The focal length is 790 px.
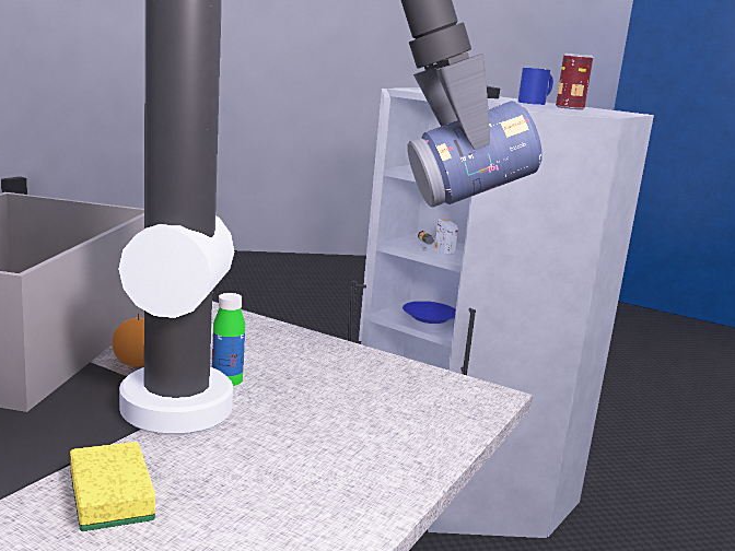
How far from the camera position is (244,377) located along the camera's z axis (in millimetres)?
1084

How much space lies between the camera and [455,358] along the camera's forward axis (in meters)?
1.827

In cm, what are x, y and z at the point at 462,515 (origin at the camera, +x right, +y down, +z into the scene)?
(23.2, 58.9, 195.3)

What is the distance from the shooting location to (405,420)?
100.8 centimetres

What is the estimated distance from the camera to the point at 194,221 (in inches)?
34.27

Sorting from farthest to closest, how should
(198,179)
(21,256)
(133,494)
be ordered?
(21,256), (198,179), (133,494)

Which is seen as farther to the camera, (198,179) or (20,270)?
(20,270)

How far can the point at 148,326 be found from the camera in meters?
0.913

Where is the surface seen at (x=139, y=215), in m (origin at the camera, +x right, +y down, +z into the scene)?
(-0.348, -0.091, 1.197)

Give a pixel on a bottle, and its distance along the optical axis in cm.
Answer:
(229, 338), 103.2 cm

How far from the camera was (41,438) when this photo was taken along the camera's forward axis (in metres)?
0.875

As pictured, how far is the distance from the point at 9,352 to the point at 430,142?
0.542 m

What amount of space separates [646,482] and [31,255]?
5.923 ft

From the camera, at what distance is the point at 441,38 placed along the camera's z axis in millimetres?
800

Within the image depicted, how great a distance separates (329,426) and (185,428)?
0.578 feet

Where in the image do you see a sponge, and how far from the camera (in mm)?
(112, 485), 755 mm

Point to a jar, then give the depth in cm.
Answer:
[470,167], 82.0 cm

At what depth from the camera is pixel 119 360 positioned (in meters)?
1.068

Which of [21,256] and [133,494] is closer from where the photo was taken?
[133,494]

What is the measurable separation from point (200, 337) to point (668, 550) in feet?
5.097
